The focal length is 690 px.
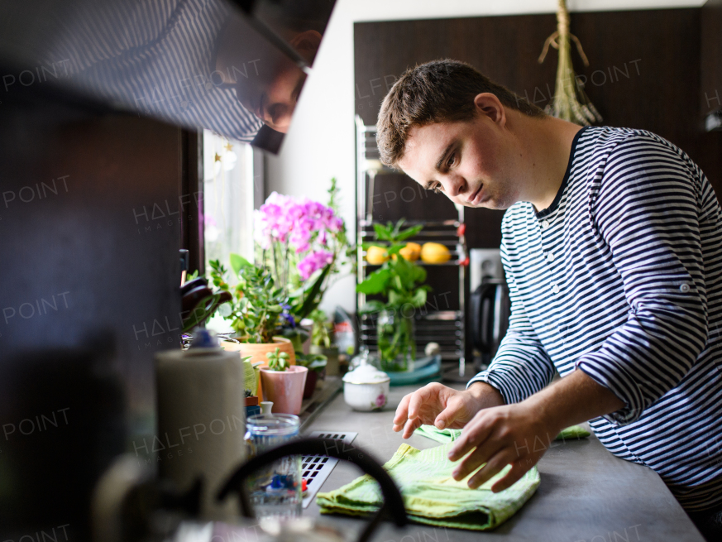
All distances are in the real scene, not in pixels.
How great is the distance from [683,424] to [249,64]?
0.89 meters

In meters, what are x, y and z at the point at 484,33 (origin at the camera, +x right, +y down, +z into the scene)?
(0.53, -1.02, 3.00)

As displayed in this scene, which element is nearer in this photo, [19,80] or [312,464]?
[19,80]

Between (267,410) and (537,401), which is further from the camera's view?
(267,410)

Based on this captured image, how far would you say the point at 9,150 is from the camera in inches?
23.8

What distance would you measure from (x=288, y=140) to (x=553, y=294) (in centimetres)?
223

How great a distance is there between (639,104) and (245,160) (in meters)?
1.69

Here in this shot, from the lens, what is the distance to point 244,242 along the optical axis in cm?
295

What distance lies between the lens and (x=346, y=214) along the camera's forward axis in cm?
320

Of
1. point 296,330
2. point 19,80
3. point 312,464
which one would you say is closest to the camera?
point 19,80

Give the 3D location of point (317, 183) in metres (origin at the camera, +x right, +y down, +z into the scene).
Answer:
(-0.21, -0.41, 3.25)

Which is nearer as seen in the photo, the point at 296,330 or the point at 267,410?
the point at 267,410

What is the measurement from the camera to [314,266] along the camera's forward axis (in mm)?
2023

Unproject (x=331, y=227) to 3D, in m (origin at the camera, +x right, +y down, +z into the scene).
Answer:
(-0.09, -0.13, 2.02)

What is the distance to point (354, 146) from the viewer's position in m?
3.22

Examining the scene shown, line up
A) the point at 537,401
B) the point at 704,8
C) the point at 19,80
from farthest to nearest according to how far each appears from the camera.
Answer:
1. the point at 704,8
2. the point at 537,401
3. the point at 19,80

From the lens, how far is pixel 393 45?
3025 mm

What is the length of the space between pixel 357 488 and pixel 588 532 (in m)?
0.30

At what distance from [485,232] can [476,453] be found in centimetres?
215

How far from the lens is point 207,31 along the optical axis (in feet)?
2.79

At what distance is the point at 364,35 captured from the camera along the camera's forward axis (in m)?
3.03

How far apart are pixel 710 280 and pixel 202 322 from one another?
0.89 m

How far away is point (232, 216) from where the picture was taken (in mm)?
2812
